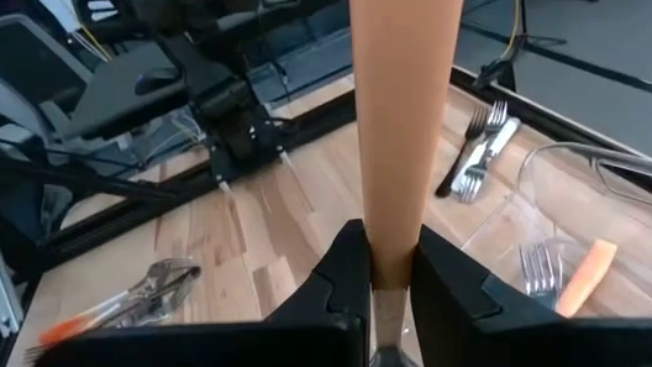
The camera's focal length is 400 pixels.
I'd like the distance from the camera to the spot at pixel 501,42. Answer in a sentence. The spot at pixel 501,42 sits about 252.7 cm away.
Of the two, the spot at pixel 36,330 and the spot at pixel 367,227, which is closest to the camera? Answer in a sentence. That would be the spot at pixel 367,227.
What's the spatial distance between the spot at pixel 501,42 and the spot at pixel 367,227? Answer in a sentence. They're about 286.0 cm apart.
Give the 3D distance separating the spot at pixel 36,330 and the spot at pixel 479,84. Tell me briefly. About 70.1 cm, straight-line.
